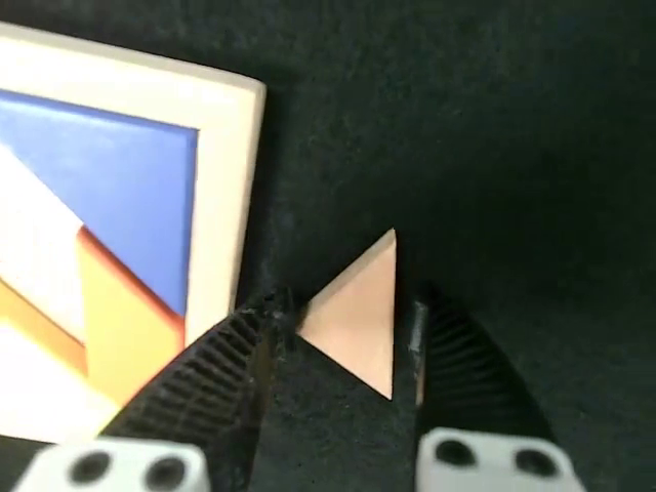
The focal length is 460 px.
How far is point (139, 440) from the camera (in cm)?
8.0
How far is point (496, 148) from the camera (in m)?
0.091
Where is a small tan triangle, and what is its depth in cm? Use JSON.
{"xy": [350, 322], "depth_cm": 11.5}
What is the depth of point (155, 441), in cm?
8.0
